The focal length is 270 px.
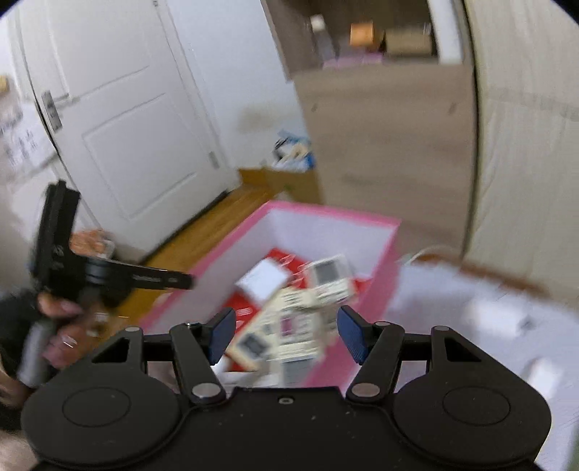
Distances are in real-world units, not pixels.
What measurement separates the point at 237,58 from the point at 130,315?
1276mm

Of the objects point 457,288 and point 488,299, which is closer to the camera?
point 488,299

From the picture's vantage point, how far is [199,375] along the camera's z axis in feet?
0.204

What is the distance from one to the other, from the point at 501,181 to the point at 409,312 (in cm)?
37.0

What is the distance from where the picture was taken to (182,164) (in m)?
1.350

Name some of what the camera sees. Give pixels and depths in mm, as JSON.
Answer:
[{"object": "box", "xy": [232, 250], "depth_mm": 367}]

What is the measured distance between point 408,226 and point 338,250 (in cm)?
42.2

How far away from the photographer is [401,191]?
2.066 feet

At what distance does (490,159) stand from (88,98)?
1464 millimetres

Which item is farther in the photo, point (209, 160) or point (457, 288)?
point (209, 160)

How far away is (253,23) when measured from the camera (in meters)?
0.852

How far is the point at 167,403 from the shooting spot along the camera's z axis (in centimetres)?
4.9

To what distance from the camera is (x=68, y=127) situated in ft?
2.636

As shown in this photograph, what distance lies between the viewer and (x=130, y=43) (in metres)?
0.876

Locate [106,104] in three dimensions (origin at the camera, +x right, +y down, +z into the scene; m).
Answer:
(-0.833, -0.685, 0.916)

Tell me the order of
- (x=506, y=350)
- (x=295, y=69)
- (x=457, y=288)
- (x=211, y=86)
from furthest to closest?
1. (x=211, y=86)
2. (x=295, y=69)
3. (x=457, y=288)
4. (x=506, y=350)

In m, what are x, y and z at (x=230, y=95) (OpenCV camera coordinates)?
(-0.287, -0.814, 1.229)

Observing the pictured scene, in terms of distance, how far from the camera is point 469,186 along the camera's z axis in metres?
0.491
